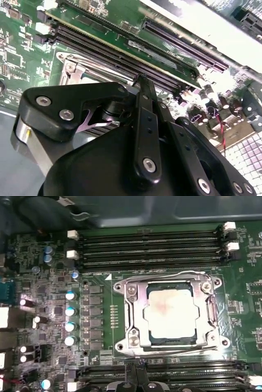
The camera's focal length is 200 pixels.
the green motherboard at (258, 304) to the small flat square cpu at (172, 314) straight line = 84 millimetres
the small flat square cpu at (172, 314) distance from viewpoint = 185 millimetres
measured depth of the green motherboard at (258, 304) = 194 millimetres
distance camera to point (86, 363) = 185 millimetres
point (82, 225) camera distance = 204 millimetres
